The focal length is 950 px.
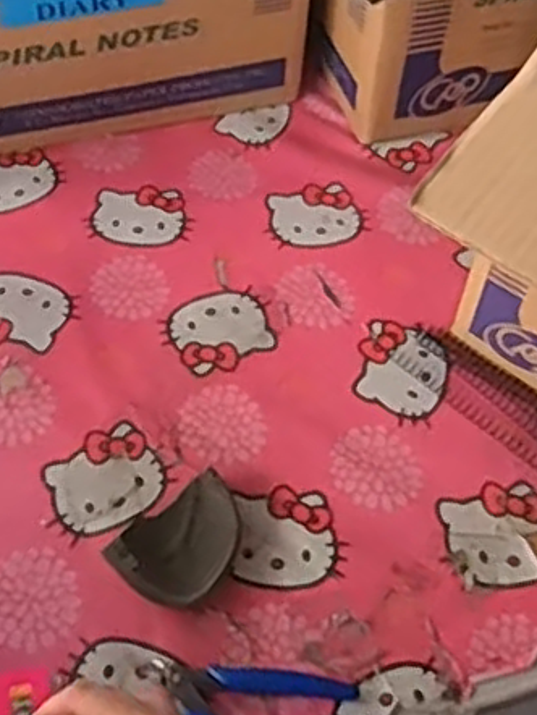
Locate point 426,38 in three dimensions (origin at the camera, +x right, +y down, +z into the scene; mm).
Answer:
(138, -279, 803)

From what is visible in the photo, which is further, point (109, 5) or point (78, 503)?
point (109, 5)

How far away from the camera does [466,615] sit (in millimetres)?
633

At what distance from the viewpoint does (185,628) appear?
615 mm

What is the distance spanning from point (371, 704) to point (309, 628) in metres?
0.057

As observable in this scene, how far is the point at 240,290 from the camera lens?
0.779m

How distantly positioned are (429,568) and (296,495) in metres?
0.101

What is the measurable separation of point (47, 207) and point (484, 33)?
41.2 centimetres

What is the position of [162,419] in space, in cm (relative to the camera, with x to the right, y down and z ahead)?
(-7.8, 4.5, 70.2)

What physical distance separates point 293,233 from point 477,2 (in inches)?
9.93

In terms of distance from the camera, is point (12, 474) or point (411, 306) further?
point (411, 306)

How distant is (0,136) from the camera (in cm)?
83.4

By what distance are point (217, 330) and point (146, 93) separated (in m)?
0.250

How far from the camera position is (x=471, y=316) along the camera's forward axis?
727 mm

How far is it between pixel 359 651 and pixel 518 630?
4.08 inches

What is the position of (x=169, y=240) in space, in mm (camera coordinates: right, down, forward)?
(-86, -102, 806)

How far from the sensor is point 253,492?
674mm

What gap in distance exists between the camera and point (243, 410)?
2.339 ft

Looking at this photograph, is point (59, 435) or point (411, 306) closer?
point (59, 435)

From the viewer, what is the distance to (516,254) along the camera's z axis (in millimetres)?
473

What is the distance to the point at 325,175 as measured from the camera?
85.6cm
